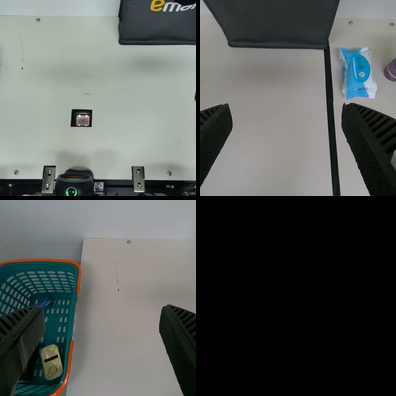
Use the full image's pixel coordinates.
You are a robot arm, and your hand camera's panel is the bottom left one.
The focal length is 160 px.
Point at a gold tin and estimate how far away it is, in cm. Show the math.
Pixel: (52, 362)
Edges: (47, 345), (55, 378)
Size in the image = sqrt((55 - 47)**2 + (378 - 345)**2) = 34 px
True size ~ 10.1 cm
Depth = focal length * true size / size in the image = 160 * 10.1 / 34 = 47.5 cm
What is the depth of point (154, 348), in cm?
42.1
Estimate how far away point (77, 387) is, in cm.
37.6
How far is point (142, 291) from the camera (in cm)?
49.7
